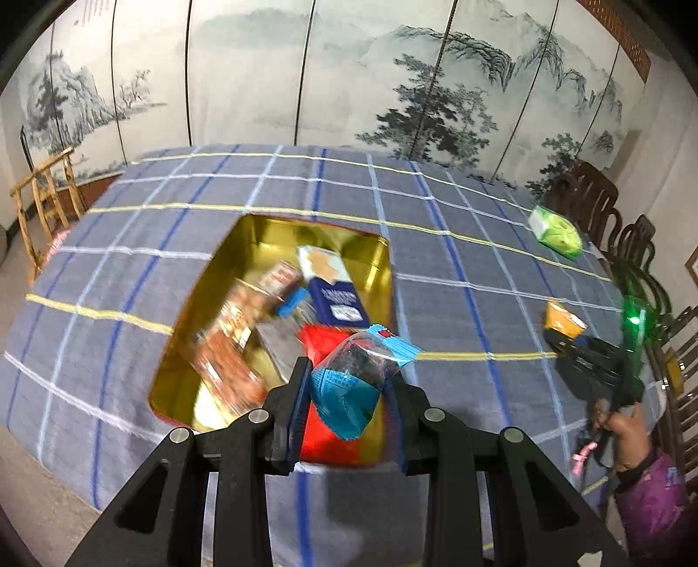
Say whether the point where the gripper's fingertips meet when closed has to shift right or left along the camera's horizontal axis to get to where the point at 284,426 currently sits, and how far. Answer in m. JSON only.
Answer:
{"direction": "left", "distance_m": 0.018}

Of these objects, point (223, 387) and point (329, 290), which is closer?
point (223, 387)

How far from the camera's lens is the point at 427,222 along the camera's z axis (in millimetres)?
425

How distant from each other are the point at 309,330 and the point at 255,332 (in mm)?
54

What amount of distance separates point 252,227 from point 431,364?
254 millimetres

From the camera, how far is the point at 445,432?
0.07 metres

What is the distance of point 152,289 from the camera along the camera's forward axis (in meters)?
0.26

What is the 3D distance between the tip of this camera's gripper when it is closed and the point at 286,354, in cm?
9.9

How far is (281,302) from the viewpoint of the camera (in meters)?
0.25

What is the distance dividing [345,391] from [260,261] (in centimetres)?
24.9

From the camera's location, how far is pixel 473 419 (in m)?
0.23

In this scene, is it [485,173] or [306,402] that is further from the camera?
[485,173]

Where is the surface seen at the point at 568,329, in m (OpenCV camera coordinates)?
(0.312, 0.047, 0.283)

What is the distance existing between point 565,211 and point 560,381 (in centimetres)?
131.1

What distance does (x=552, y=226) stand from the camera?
1.476 ft

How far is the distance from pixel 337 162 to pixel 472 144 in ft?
2.81

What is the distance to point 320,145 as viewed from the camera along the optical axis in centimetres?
100.4

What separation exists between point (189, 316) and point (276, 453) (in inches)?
7.54

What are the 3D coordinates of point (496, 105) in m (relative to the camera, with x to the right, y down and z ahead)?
(0.653, -0.842, 0.818)

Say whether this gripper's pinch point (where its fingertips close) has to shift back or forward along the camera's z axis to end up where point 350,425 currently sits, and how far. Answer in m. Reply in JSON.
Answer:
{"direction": "back", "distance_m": 0.037}

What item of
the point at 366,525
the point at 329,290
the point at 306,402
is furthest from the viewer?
the point at 329,290

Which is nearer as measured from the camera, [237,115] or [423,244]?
[423,244]

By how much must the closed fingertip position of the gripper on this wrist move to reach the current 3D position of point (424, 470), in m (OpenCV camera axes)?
(0.022, 0.013, -0.070)

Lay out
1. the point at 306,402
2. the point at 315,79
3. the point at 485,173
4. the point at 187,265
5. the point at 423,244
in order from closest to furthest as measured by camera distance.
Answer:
the point at 306,402
the point at 187,265
the point at 423,244
the point at 315,79
the point at 485,173

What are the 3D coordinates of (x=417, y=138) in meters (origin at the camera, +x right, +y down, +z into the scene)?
(0.295, -0.672, 0.964)

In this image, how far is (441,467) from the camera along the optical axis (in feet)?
0.18

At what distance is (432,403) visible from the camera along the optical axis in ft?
0.77
